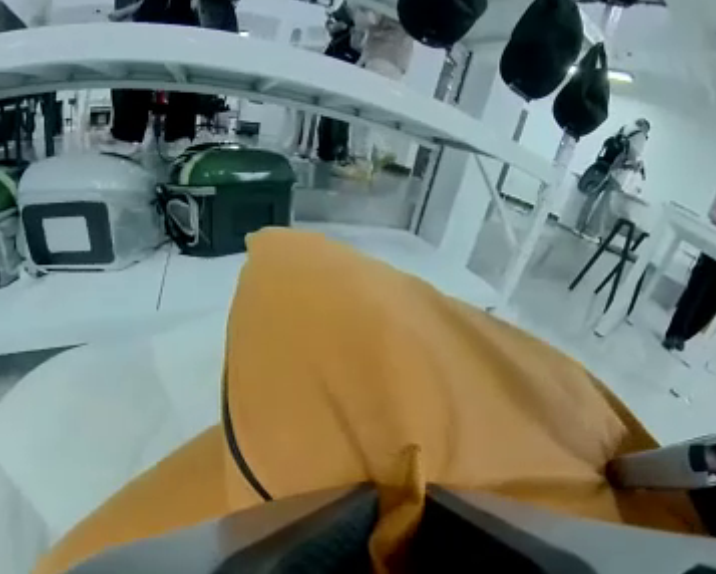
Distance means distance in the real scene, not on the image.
**Question:** I'd like to know the distance between point <630, 131> and point <157, 221>. No need to be exact.
**Answer:** ~448 cm.

**Question:** From this vantage point, how far off is point <612, 342>? No need to be exact.
**Answer:** ~130 cm.

**Question:** Which is further into the scene, point <584, 127> or point <500, 304>?
**Answer:** Point <500, 304>.

**Question:** Quick one: depth of point <358, 75>? No need to be exact.
**Answer:** ~47 cm.

